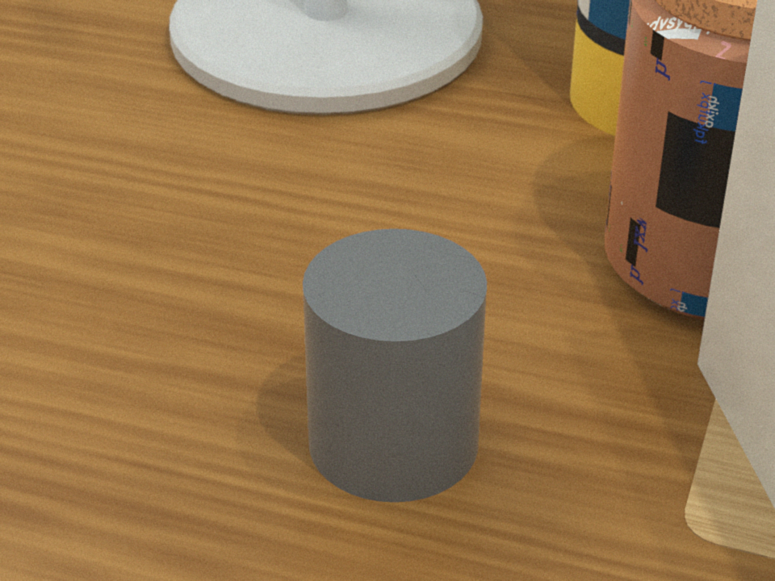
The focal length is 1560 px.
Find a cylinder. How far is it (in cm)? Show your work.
Pixel: (394, 362)
Edges: (394, 228), (394, 502)
Apparent size = 502 - 228 = 274 px
True size: about 9.0 cm
Depth = focal length * true size / apparent size = 1560 * 9.0 / 274 = 51.2 cm
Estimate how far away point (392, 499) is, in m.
0.512
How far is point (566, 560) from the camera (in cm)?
49.3
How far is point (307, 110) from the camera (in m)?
0.699
